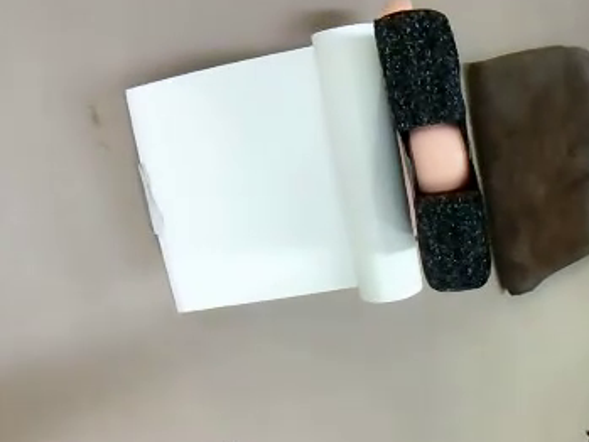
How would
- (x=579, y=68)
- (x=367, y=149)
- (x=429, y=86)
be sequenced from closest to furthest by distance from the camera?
(x=429, y=86)
(x=367, y=149)
(x=579, y=68)

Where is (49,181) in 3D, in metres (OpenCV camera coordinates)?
(-0.103, -0.017, 0.243)

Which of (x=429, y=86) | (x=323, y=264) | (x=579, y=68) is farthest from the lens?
(x=579, y=68)

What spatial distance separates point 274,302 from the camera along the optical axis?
0.306m

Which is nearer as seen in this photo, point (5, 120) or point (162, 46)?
point (5, 120)

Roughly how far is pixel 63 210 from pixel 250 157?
0.082 meters

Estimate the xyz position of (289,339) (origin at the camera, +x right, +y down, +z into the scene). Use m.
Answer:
(-0.003, 0.061, 0.312)

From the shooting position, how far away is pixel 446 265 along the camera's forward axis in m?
0.170

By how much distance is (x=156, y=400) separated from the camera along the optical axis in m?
0.272

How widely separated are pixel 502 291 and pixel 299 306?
172mm

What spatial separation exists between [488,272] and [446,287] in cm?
1.4

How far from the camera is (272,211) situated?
0.254 meters

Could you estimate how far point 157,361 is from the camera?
272 mm

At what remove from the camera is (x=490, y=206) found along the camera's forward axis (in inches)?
15.75

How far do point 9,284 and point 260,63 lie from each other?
5.38 inches

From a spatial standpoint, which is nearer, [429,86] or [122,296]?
[429,86]

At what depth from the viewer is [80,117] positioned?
24.9 centimetres

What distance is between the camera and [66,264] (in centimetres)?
24.8

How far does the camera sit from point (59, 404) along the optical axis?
9.68 inches

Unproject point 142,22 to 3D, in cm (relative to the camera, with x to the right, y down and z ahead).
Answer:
(-7.0, -9.0, 26.3)

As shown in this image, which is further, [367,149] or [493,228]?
[493,228]

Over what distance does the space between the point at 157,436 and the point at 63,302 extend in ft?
0.255

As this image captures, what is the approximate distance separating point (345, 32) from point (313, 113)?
3.7 centimetres
